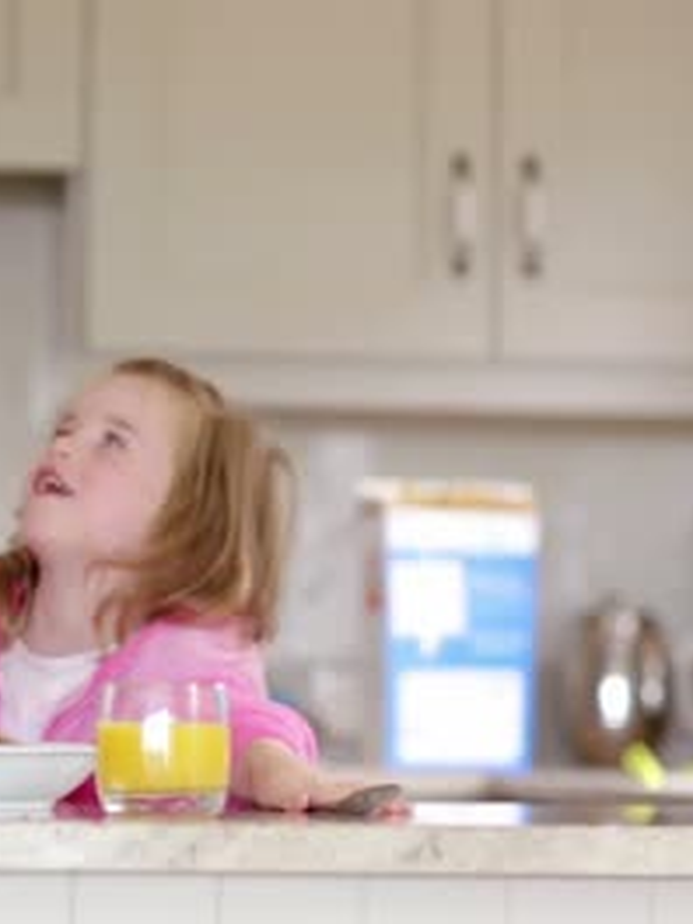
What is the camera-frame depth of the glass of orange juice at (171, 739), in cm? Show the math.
Opposite edges: (163, 679), (163, 816)
Physical size across the view ≈ 10.8 cm
Apparent size = 816 − 679 = 137 px
Focal length ≈ 4270 px
Depth = focal length × physical size ÷ apparent size = 4270 × 10.8 ÷ 137 = 336.6 cm
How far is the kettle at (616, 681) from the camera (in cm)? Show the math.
Opposite edges: (618, 598), (617, 765)
Physical size across the view ≈ 24.1 cm
Apparent size = √((618 − 617)² + (765 − 598)²) = 167 px
Depth = focal length × physical size ÷ apparent size = 4270 × 24.1 ÷ 167 = 616.2 cm
